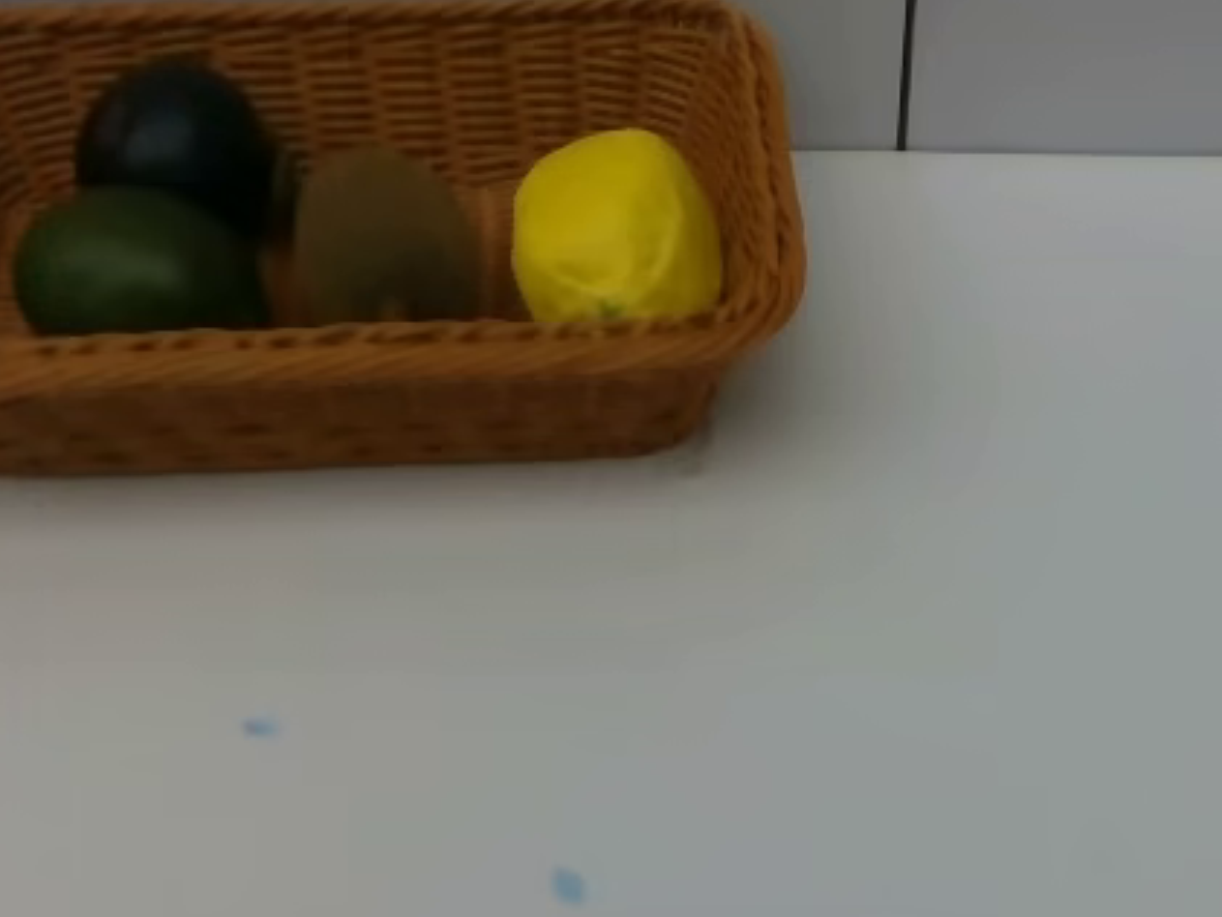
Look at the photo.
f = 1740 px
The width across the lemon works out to 55 mm.
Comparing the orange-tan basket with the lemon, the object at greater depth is the orange-tan basket.
